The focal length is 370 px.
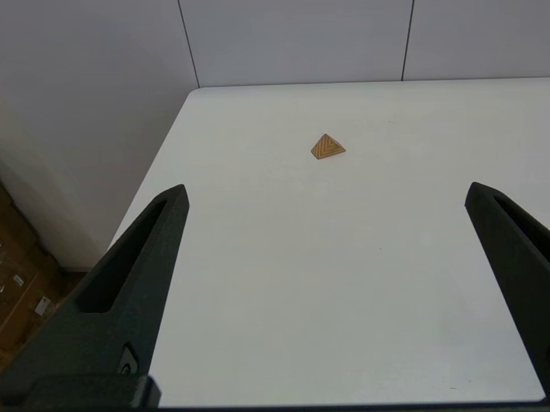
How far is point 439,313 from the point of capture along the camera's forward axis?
0.343 m

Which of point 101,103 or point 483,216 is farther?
point 101,103

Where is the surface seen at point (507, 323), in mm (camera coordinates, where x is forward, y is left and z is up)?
(328, -220, -112)

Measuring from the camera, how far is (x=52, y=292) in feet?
4.005

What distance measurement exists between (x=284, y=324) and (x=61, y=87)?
2.306 ft

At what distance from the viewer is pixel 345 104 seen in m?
0.647

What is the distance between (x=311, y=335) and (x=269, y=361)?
0.045 meters

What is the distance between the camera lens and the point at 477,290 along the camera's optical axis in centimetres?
35.6

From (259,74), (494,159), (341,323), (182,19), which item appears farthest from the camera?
(259,74)

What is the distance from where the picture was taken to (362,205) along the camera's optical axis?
0.457 metres

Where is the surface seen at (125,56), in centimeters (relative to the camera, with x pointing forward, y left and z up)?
(71.6, 27.7, 28.0)

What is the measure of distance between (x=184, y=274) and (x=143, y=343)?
32.7 cm

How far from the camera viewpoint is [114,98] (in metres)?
0.777

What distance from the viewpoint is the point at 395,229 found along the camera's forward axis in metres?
0.425

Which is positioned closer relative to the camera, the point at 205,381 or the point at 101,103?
the point at 205,381

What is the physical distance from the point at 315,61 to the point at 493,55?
33.6 centimetres

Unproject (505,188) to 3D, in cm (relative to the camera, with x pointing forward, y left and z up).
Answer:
(46.2, -30.5, 2.3)

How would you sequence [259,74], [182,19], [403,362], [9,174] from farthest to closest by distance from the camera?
1. [9,174]
2. [259,74]
3. [182,19]
4. [403,362]

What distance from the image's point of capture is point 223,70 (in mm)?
716

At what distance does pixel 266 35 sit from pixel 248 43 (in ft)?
0.123

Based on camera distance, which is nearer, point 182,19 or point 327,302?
point 327,302

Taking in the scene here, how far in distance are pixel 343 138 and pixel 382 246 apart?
22.3 cm

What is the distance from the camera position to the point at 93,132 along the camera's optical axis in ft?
2.767
